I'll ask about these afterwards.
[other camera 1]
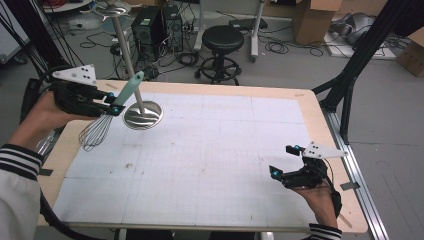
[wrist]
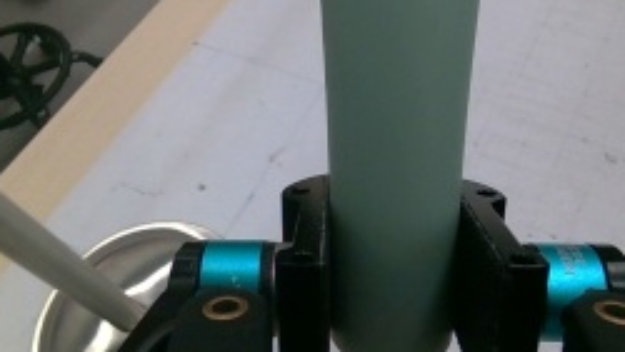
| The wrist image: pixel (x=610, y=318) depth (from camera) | 0.067 m |
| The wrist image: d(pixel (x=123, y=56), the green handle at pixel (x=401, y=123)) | 0.452 m |
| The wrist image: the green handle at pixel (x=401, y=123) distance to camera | 0.083 m |
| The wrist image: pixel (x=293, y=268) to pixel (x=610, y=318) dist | 0.042 m |
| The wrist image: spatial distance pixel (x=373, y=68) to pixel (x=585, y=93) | 0.364 m |
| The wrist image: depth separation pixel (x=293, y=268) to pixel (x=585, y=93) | 0.310 m |
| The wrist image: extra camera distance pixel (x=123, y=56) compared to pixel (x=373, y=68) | 0.407 m |
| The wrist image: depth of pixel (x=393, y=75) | 0.079 m |
